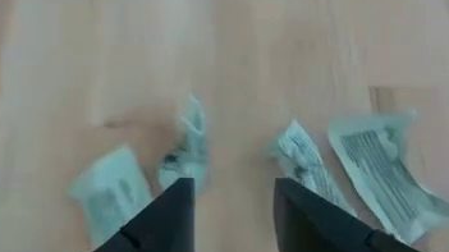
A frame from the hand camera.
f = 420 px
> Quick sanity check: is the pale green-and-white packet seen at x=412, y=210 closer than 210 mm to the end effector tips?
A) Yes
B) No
A
